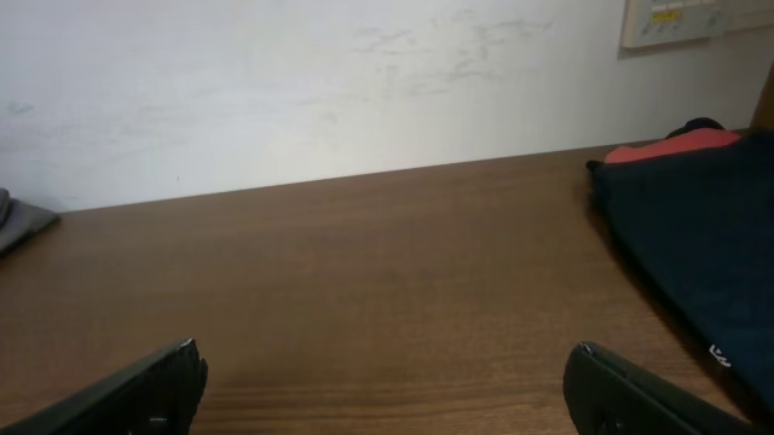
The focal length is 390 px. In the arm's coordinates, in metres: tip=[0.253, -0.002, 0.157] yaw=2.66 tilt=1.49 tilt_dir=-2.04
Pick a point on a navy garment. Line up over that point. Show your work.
Navy garment: pixel (683, 203)
Spot straight below the gripper: below the picture
Offset right in the picture: about 0.279 m
Offset up in the picture: about 0.278 m
Picture right, in the arm's axes = (cos(yaw), sin(yaw)) = (cos(2.66), sin(2.66)) = (-0.886, 0.463)
Picture up, in the arm's axes = (-sin(yaw), cos(yaw)) = (-0.463, -0.886)
Move = offset right * picture right + offset up * picture up = 0.279 * (-0.886, 0.463) + 0.278 * (-0.463, -0.886) = (-0.376, -0.117) m
Goal = tip + move = (0.253, -0.002) + (-0.376, -0.117) = (-0.123, -0.119) m
Distance to move = sqrt((-0.376)^2 + (-0.117)^2) = 0.394 m
Lined up before the move (within 0.02 m)? 0.394 >= 0.02, so no
